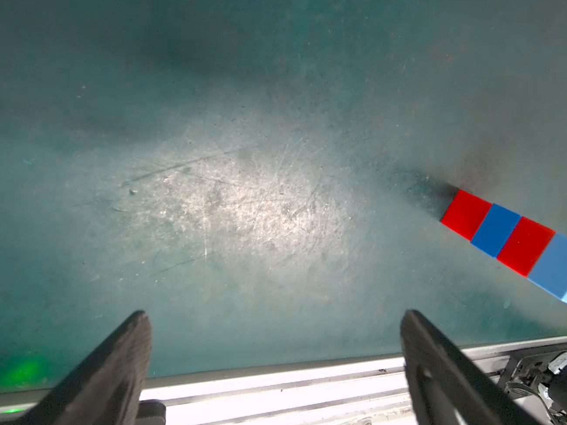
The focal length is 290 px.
1. Work out how long the red block at <530, 237> is.
a. 0.020 metres b. 0.031 metres
b
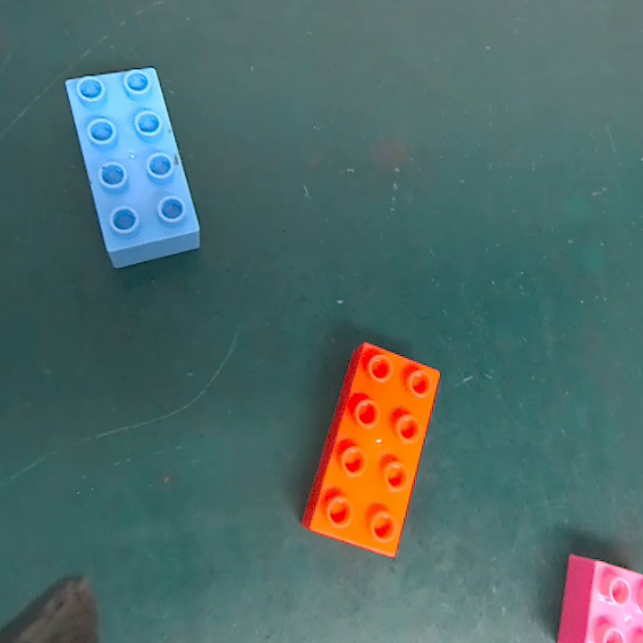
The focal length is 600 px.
2. Work out how long the blue brick at <146, 212> is.
a. 0.107 metres b. 0.067 metres
b
